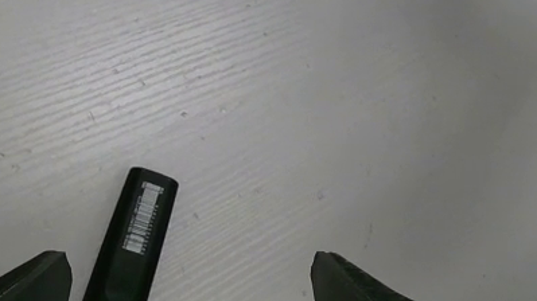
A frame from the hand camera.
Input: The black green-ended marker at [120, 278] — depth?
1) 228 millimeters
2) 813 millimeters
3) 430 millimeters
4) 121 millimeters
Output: 1
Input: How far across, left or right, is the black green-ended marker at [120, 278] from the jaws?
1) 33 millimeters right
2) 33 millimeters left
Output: 2
